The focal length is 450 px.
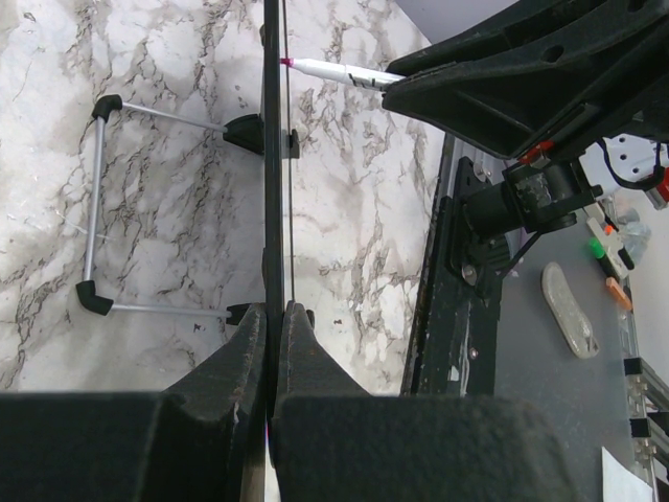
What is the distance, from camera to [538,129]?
24.9 cm

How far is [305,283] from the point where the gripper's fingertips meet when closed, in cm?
24.7

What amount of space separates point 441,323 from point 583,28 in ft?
1.157

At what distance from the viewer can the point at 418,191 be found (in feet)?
1.847

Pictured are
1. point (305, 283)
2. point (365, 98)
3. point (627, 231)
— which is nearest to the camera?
point (305, 283)

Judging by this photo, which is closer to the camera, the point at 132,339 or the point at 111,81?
the point at 132,339

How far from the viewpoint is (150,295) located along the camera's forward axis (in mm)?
297

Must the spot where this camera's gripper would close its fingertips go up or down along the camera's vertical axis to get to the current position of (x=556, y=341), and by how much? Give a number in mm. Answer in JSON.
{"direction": "down", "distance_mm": 112}

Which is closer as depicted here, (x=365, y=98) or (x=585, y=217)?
(x=365, y=98)

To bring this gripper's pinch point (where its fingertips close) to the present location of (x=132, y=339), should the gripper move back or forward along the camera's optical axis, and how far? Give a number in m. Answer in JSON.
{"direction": "forward", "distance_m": 0.132}

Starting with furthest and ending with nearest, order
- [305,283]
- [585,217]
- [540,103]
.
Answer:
1. [585,217]
2. [305,283]
3. [540,103]

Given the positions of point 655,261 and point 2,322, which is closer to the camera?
point 2,322

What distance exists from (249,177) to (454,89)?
0.205 m

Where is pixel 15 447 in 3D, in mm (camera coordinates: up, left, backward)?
(-14, 23, -30)

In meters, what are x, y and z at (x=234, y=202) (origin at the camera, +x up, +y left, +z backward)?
(0.040, 0.083, -0.369)

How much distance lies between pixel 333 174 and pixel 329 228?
63 mm

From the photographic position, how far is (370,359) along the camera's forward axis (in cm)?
42.0

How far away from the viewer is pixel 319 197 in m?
0.439

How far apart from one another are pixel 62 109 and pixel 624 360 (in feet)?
3.089

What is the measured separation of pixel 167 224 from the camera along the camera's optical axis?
0.322m

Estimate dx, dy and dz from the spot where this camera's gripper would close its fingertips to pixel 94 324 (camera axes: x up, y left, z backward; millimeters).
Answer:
(-25, 129, -120)

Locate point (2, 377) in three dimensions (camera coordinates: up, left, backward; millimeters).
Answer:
(-68, 179, -228)

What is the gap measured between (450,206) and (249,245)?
312 mm

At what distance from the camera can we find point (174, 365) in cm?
29.4

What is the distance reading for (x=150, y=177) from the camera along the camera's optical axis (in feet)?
1.060

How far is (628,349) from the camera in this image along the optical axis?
2.880 ft

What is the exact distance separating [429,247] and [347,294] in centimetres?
15.8
